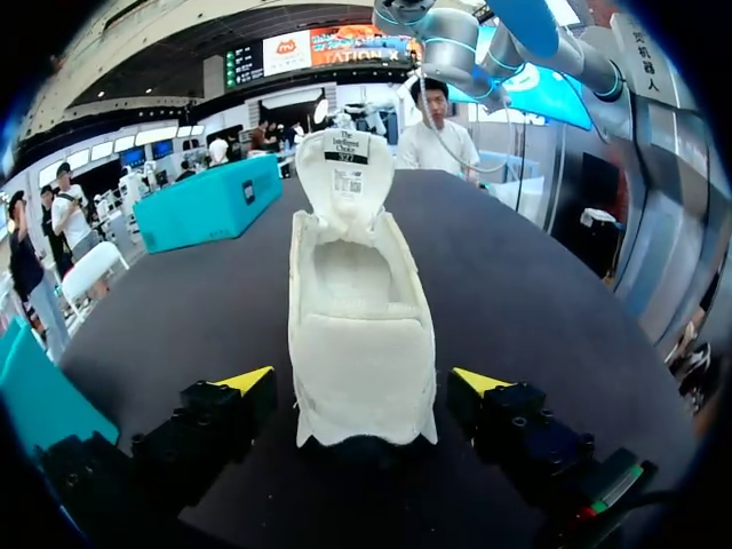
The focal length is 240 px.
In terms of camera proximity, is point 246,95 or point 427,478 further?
point 246,95

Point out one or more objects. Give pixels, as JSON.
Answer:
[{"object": "shoe", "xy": [360, 310]}]

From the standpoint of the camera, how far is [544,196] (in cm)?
142.7

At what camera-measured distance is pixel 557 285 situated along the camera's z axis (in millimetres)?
259

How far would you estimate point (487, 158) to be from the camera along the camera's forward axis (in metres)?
2.160

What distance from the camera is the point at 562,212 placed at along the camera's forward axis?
1338 mm

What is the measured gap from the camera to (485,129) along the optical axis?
3.102 m

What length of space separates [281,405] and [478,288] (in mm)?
241

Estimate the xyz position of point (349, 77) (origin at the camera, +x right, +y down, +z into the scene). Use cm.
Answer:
(-43.5, -603.9, 532.7)

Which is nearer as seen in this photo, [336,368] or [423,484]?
[336,368]

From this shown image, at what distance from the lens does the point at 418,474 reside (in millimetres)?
114

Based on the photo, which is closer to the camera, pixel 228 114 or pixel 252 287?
pixel 252 287

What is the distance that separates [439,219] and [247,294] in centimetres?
37.2

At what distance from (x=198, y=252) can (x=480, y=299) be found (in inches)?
19.44

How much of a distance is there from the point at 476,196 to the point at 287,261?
54.6 centimetres

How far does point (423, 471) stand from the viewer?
11.5cm

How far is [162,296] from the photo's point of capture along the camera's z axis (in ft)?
0.927

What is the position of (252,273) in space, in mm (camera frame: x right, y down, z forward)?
(-159, -9, 320)
